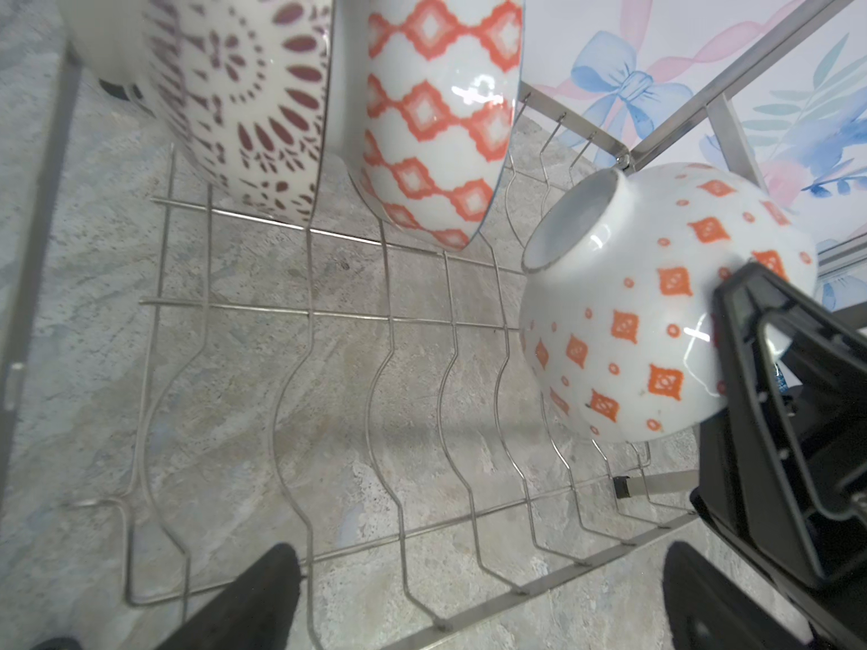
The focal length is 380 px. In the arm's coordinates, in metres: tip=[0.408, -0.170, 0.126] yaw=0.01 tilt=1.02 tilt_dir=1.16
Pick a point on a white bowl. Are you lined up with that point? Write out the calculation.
White bowl: at (623, 326)
Spot straight below the gripper: (345, 550)
Error right in the image ~ 0.038 m
Error up in the image ~ 0.062 m
Image right, in the arm's axes = (cos(yaw), sin(yaw)) = (cos(0.01), sin(0.01)) = (1.000, 0.010)
Image up, in the arm's axes = (-sin(yaw), cos(yaw)) = (-0.010, 1.000)
Move = error right * image right + error up * image up = 0.038 * (1.000, 0.010) + 0.062 * (-0.010, 1.000) = (0.037, 0.062) m
Target = tip + move = (0.408, -0.170) + (0.037, 0.062) = (0.445, -0.108) m
Distance to move = sqrt(0.037**2 + 0.062**2) = 0.072 m
Lined up (within 0.02 m)? 0.072 >= 0.02, so no
